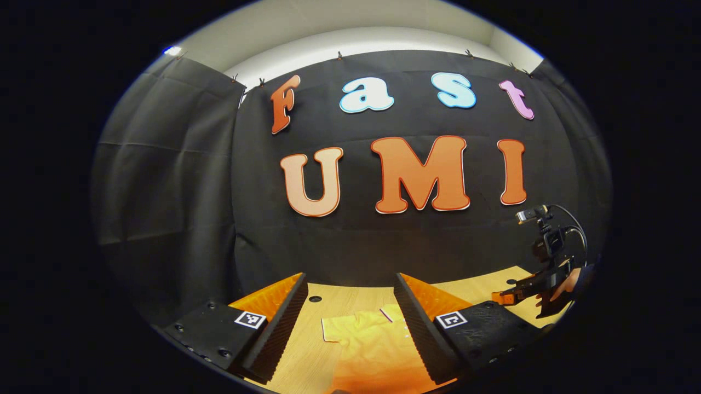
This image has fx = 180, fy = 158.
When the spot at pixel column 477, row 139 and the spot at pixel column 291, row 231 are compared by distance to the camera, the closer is the spot at pixel column 477, row 139.
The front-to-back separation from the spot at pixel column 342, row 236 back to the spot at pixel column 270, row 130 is 110 mm.
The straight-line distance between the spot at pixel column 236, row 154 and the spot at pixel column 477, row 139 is 1216 mm.
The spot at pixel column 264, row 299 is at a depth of 94 mm.
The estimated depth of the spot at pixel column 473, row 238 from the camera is 586 mm.
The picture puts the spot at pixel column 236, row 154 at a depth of 821 mm.
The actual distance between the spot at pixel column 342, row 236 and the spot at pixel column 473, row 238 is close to 568 mm.
